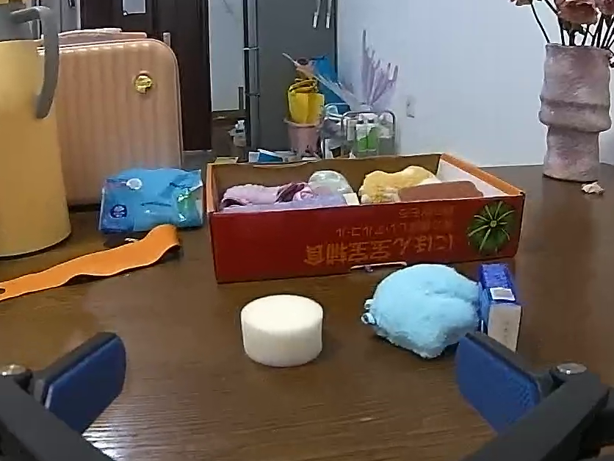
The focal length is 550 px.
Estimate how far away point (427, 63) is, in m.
2.02
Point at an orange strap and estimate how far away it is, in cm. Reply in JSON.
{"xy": [83, 272], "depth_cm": 52.8}
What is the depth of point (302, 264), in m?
0.52
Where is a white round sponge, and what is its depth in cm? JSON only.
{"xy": [281, 329], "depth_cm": 37.0}
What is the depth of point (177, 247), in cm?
59.0
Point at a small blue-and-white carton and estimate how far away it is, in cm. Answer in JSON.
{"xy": [499, 301], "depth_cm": 35.0}
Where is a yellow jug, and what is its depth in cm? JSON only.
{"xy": [6, 132], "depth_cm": 54.4}
